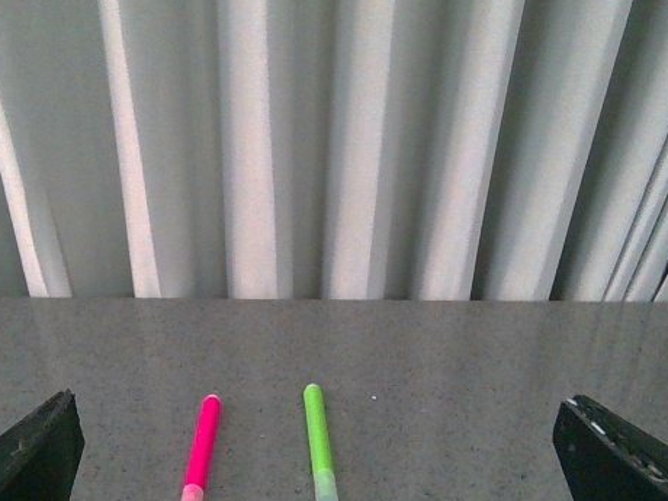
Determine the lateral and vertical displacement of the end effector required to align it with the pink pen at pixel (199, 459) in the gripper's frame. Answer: 0.055 m to the left, then 0.265 m down
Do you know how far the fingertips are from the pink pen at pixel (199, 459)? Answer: 0.358 m
